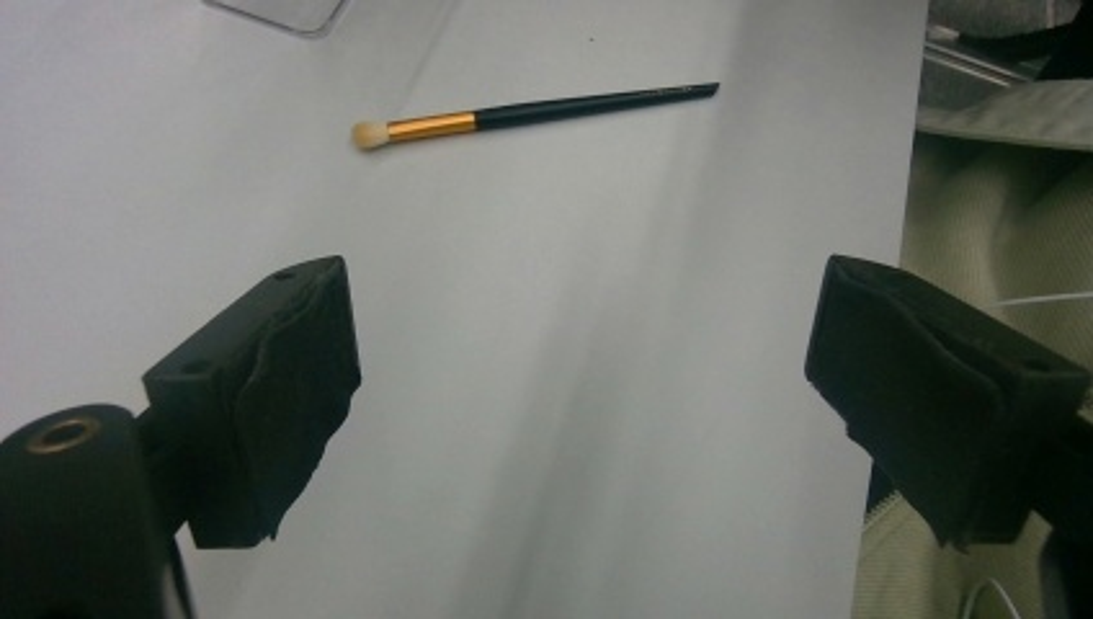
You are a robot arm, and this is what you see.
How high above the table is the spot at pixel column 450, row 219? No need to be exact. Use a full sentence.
The spot at pixel column 450, row 219 is 0.00 metres above the table.

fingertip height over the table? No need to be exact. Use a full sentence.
The fingertips are 0.09 metres off the table.

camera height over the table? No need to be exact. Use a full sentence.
The lens's height over the table is 0.19 metres.

